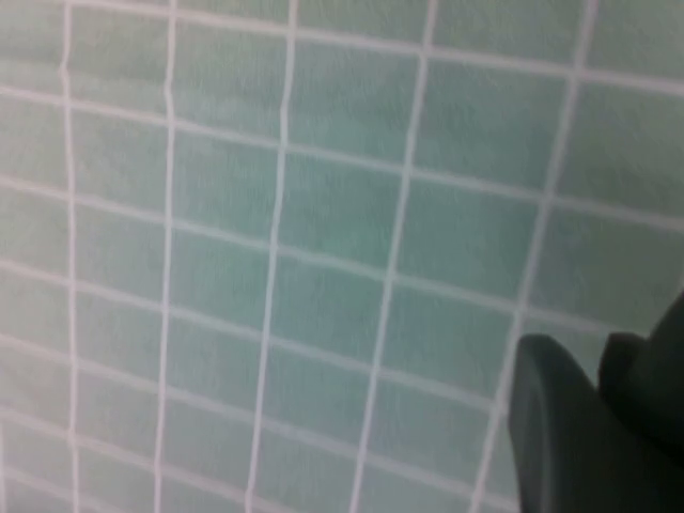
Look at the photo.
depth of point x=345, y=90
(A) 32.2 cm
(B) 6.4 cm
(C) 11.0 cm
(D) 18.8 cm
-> D
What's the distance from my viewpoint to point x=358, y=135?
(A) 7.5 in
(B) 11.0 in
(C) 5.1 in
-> A
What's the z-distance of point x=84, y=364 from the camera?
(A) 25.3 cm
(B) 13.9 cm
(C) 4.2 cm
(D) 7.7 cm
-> A
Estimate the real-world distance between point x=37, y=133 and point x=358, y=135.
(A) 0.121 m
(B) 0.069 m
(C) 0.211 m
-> A
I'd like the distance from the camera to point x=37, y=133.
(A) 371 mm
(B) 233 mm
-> B
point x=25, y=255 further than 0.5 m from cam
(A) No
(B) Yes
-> A
